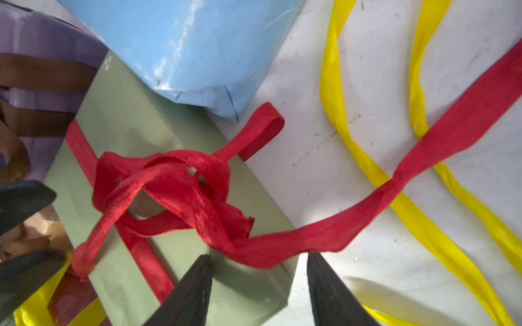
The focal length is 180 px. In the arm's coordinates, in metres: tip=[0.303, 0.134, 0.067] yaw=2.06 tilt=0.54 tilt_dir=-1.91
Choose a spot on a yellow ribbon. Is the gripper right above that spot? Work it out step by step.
Yellow ribbon: at (419, 224)
Where the gripper would land: (258, 263)
Error right in the picture ~ 0.084 m
Error up in the picture ~ 0.013 m
Picture right, in the arm's axes = (cos(yaw), sin(yaw)) = (cos(2.06), sin(2.06)) = (-0.470, 0.883)
Picture up, in the arm's axes = (-sin(yaw), cos(yaw)) = (-0.883, -0.470)
Move = error right * picture right + error up * picture up = 0.084 * (-0.470, 0.883) + 0.013 * (-0.883, -0.470) = (-0.051, 0.068) m
Target = tip + move = (0.303, 0.134) + (-0.051, 0.068) = (0.252, 0.202) m
Length of the move = sqrt((-0.051)**2 + 0.068**2) = 0.085 m
Lined up (within 0.02 m)? 0.085 >= 0.02, so no
